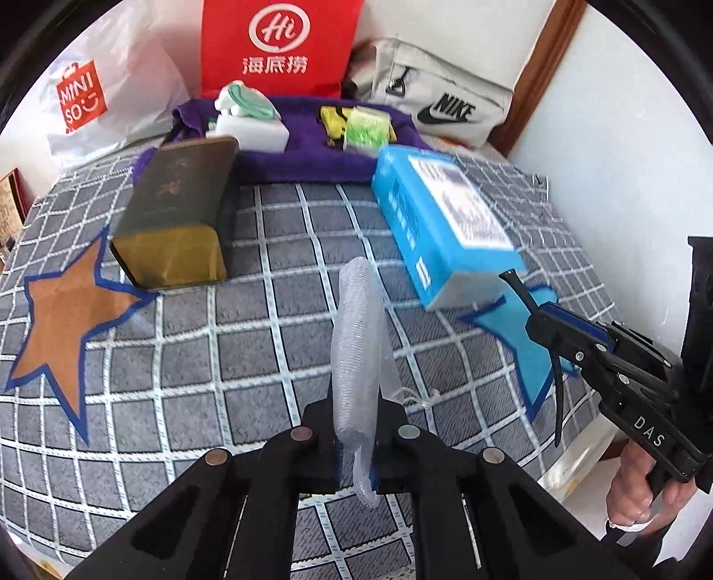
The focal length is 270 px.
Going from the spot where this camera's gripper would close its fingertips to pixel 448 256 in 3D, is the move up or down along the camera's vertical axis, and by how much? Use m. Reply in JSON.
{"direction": "up", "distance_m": 0.071}

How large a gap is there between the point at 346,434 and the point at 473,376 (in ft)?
0.496

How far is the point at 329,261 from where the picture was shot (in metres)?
0.218

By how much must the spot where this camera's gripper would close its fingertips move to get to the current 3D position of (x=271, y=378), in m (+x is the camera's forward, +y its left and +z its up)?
(0.031, 0.050, -0.008)

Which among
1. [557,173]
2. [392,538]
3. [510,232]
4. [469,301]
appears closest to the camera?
[392,538]

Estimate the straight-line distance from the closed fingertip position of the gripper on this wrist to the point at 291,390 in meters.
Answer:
0.050

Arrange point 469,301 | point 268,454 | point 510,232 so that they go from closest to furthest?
point 268,454 → point 469,301 → point 510,232

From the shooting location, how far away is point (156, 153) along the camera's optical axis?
164 millimetres

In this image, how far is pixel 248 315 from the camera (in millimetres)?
178

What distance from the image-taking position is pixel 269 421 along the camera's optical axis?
148 millimetres

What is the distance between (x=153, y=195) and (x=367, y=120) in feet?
0.883

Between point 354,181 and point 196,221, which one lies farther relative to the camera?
point 354,181

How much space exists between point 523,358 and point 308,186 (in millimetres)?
269

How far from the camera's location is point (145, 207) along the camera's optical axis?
13.1 centimetres

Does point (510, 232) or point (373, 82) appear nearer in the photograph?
point (510, 232)

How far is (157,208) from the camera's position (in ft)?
0.433

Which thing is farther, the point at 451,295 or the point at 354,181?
the point at 354,181

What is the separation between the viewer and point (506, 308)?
0.776ft

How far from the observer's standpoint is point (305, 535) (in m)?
0.117

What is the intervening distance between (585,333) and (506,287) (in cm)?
10.8

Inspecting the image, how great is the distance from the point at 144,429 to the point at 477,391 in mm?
235

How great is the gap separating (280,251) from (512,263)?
188mm

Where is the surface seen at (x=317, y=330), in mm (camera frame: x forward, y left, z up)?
(186, 23, -14)

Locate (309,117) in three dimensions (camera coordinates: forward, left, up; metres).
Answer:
(0.339, 0.065, 0.294)

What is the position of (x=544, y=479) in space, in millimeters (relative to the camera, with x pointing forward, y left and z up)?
(159, -167, -147)

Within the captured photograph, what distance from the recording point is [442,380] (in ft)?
0.610

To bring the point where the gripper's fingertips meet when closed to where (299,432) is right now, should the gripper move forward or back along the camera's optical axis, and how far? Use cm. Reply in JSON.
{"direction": "back", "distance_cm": 5.2}
